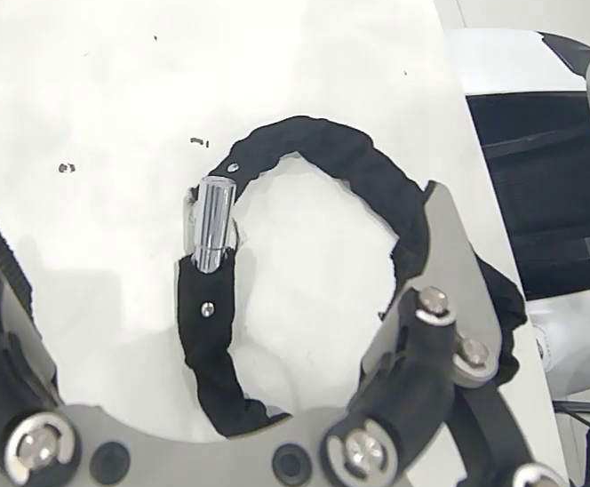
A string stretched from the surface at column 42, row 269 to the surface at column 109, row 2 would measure 17.7 cm.
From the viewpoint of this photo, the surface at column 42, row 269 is 21.3 cm away.
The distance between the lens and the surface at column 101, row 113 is 23.3 cm.
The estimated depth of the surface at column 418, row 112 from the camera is 31.9 cm.
